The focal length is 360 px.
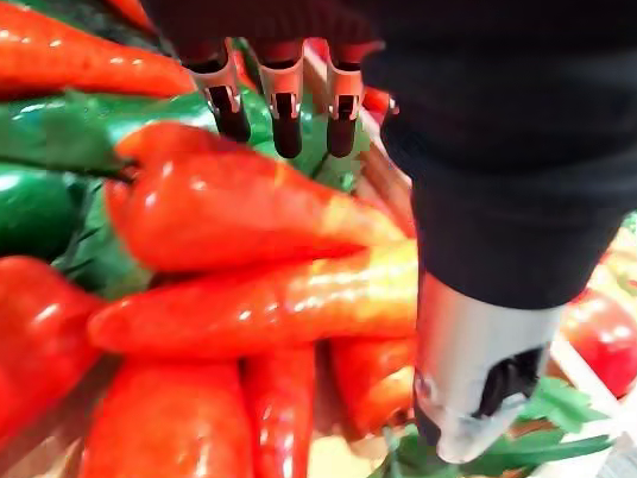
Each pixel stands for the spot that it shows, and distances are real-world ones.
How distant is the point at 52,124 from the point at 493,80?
0.12 m

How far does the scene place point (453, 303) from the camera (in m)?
0.07

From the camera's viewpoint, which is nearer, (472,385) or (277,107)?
(472,385)

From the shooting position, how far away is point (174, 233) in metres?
0.10

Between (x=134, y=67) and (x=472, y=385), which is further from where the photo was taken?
(x=134, y=67)

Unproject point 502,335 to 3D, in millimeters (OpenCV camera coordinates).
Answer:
(36, 19, 70)

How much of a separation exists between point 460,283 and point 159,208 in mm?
80

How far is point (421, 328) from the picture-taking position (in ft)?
0.28

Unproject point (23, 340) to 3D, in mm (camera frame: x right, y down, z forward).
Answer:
(-75, 26, 92)

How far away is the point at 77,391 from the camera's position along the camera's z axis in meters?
0.13

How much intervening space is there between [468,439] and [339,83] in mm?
125

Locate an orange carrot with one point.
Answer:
(264, 300)

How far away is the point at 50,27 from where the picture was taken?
0.600 ft

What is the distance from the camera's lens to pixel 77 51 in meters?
0.19

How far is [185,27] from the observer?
77 millimetres

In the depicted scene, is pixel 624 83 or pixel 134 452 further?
pixel 134 452

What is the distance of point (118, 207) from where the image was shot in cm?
10.5

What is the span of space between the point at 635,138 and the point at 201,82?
0.390 ft
